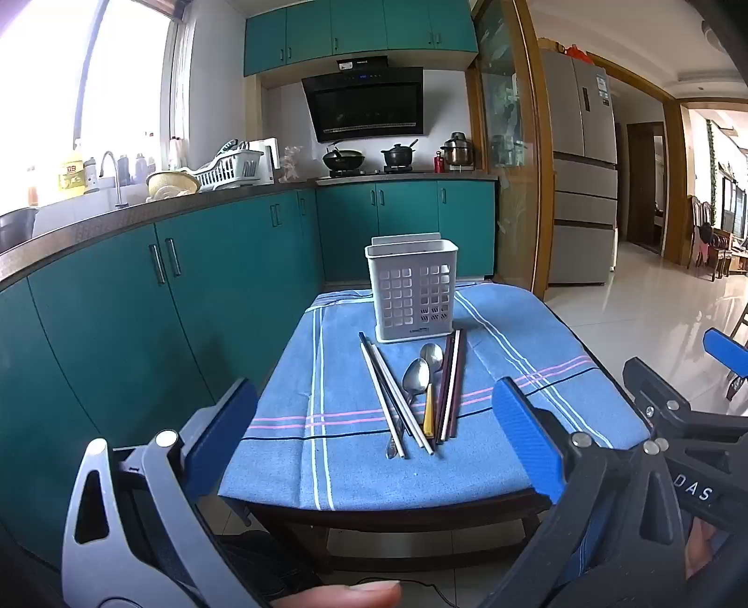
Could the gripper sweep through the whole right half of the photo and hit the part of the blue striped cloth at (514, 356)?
Yes
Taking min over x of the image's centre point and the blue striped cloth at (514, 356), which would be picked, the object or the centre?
The centre
